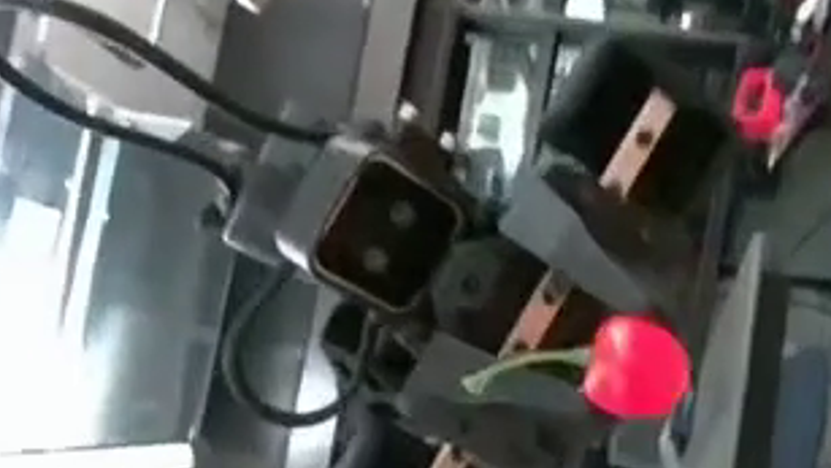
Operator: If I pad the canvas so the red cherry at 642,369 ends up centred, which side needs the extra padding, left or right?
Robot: right
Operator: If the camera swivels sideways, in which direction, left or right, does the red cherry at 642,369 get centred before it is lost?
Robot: right
